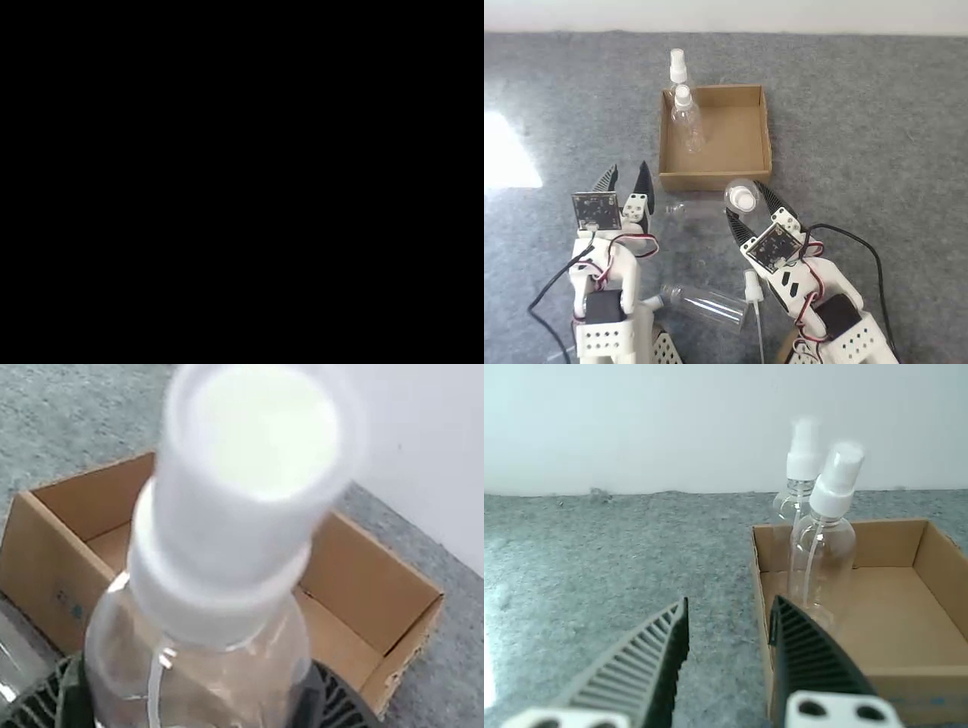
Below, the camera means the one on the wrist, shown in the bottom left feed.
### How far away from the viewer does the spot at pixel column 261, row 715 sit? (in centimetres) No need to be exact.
The spot at pixel column 261, row 715 sits about 11 centimetres away.

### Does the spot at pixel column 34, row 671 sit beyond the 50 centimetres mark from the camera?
No

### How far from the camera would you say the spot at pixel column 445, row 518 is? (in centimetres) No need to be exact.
Close to 48 centimetres.

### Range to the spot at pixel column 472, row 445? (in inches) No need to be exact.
It's about 18 inches away.

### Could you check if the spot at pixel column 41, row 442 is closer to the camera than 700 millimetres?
Yes

